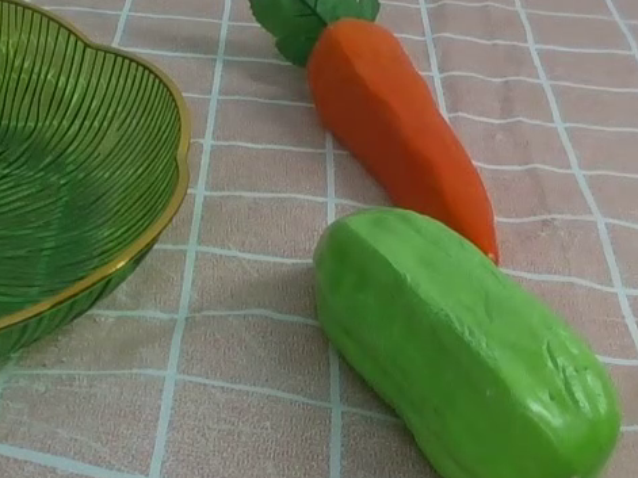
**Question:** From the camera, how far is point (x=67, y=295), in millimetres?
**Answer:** About 321 millimetres

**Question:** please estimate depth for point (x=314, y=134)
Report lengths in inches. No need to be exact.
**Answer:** About 19 inches

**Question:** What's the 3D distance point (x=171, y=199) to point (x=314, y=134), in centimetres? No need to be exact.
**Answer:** About 14 centimetres

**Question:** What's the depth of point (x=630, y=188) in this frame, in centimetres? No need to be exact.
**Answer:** About 47 centimetres

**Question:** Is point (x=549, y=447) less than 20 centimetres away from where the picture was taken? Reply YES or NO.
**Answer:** NO

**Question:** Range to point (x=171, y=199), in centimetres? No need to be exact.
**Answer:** About 36 centimetres

